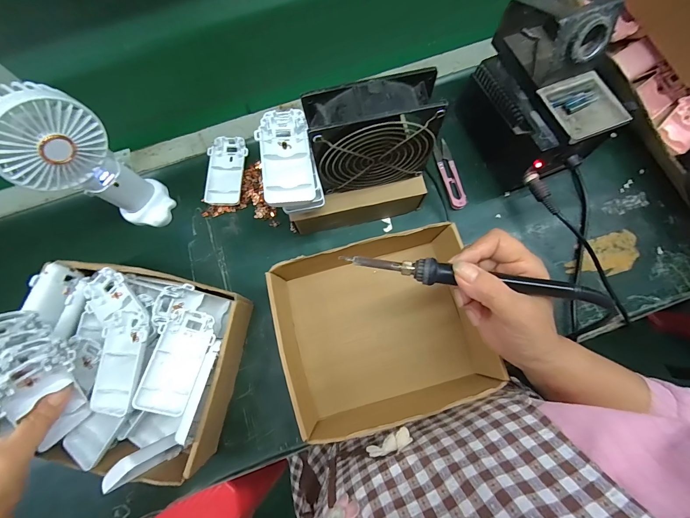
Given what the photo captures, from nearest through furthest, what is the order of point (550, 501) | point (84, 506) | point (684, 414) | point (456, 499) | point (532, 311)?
1. point (550, 501)
2. point (456, 499)
3. point (532, 311)
4. point (684, 414)
5. point (84, 506)

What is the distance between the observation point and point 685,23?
38.8cm

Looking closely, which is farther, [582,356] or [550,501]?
[582,356]

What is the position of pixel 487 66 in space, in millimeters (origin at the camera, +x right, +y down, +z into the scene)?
(171, -231, 380)

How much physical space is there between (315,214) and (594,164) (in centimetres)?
38.5

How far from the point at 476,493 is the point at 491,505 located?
11 millimetres

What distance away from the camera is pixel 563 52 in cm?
31.2

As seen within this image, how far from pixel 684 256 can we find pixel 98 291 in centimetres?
69.8

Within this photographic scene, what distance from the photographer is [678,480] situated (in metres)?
0.182

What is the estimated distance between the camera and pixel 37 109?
256mm

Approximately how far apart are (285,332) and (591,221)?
416 mm

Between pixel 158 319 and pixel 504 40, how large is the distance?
1.595ft

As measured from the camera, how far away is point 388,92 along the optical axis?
264 millimetres

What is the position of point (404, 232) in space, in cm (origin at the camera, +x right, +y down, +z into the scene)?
(6.5, -2.8, 34.6)

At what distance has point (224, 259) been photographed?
409 mm

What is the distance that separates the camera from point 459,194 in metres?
0.423

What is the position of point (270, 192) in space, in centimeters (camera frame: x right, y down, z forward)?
(-6.7, -6.0, 28.5)

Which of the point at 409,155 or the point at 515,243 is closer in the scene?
the point at 515,243

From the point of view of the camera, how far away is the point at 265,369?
37.4 centimetres

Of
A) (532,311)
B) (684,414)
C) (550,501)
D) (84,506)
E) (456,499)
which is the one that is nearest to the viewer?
(550,501)

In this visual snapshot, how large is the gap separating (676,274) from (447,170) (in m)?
0.310

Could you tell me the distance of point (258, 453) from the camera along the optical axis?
358mm

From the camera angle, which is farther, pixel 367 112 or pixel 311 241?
pixel 311 241
